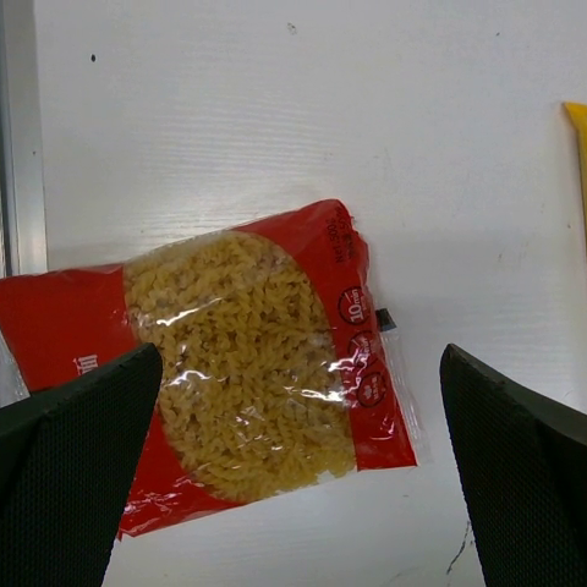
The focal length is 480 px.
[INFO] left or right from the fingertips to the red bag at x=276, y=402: Left
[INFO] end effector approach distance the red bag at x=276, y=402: 5cm
